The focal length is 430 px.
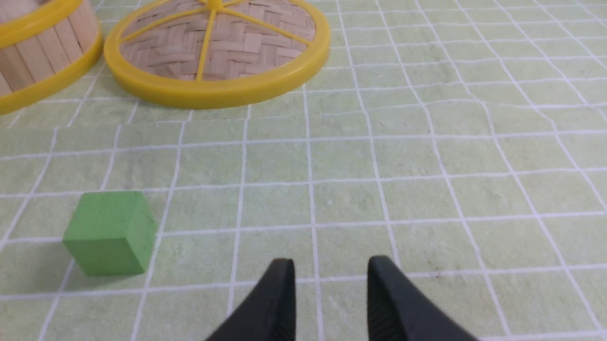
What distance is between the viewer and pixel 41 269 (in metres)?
0.25

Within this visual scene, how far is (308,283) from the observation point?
0.772 ft

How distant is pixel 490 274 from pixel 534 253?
32 mm

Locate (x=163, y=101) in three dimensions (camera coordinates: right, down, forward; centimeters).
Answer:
(-11.3, -6.1, 35.3)

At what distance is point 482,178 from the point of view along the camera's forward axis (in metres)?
0.29

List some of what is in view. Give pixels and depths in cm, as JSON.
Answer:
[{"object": "lid", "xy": [217, 51], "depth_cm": 36.0}]

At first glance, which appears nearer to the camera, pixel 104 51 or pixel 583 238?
pixel 583 238

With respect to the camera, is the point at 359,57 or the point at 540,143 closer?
the point at 540,143

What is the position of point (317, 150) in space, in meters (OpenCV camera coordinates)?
(0.011, -0.018, 0.310)

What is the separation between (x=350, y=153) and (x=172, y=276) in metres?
0.14

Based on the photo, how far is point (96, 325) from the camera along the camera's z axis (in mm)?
222

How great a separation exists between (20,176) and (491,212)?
316 millimetres

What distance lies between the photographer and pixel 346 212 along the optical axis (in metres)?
0.27

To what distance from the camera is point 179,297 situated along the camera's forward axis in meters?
0.23

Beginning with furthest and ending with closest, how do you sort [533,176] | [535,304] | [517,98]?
1. [517,98]
2. [533,176]
3. [535,304]

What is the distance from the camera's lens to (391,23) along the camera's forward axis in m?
0.46

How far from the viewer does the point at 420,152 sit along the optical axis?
306 millimetres

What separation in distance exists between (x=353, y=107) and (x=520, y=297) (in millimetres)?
191
